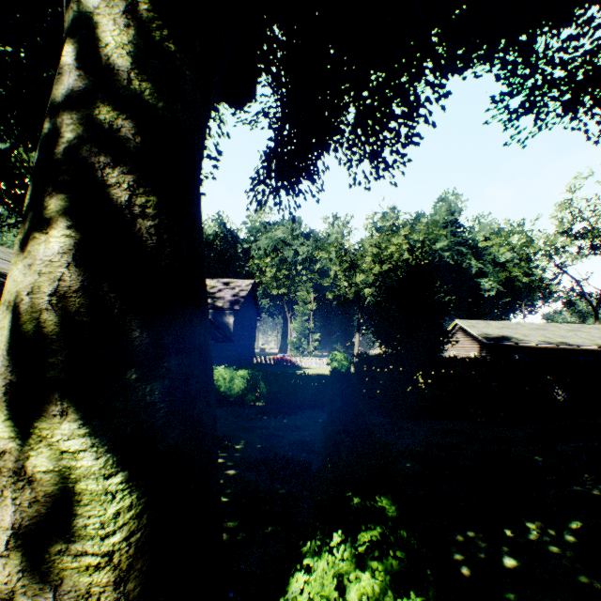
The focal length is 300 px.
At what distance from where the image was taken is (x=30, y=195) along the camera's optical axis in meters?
2.25

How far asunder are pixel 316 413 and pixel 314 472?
7287mm

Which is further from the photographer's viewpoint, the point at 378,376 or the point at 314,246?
the point at 314,246

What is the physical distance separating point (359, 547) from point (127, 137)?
4.08 metres

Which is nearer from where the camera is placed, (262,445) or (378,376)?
(262,445)

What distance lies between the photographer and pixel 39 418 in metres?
1.79

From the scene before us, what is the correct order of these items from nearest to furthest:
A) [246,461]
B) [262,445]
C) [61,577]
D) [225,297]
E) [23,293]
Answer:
1. [61,577]
2. [23,293]
3. [246,461]
4. [262,445]
5. [225,297]

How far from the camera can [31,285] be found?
1971 millimetres

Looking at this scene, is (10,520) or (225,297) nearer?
(10,520)

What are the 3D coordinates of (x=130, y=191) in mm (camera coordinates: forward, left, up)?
(2152, 1221, 784)

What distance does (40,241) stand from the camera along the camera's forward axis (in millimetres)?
2012

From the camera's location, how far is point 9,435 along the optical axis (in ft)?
5.91

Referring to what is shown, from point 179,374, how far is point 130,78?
232 cm

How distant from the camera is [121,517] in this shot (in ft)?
5.62

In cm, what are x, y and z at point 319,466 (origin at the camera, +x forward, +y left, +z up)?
(890, -57, -491)

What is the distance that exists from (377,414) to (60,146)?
16712mm

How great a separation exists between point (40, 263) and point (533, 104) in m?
15.5

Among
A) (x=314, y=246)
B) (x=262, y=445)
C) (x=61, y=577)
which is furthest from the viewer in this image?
(x=314, y=246)

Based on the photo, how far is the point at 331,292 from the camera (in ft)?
137

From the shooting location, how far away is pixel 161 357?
6.92ft

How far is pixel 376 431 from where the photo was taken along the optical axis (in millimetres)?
6590

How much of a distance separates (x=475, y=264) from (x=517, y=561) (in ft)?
238

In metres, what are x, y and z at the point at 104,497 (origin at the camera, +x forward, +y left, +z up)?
(1.70, 1.11, -1.11)
